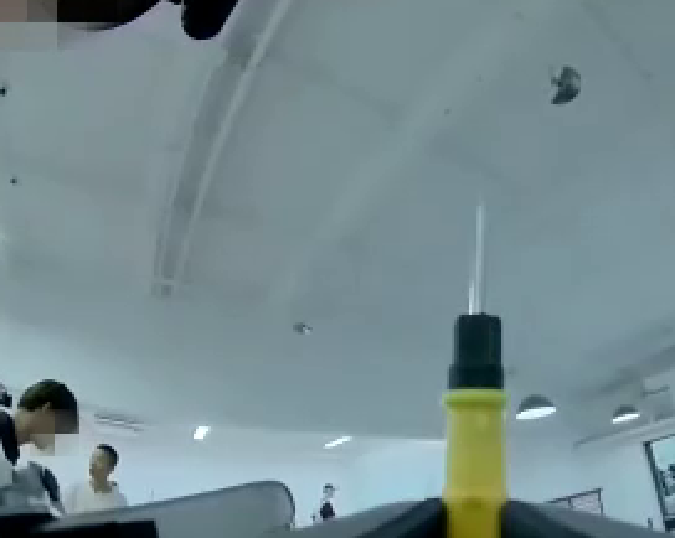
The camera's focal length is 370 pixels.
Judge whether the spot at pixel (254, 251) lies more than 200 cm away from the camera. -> yes
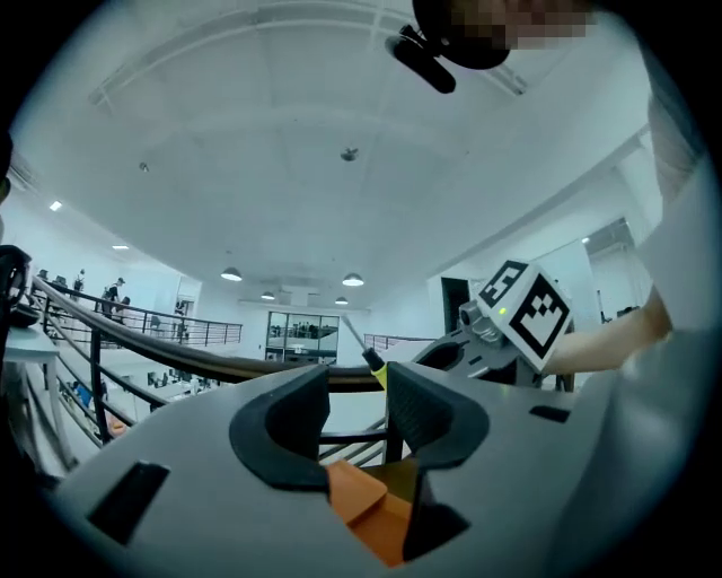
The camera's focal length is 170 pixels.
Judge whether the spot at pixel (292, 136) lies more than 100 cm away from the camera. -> yes
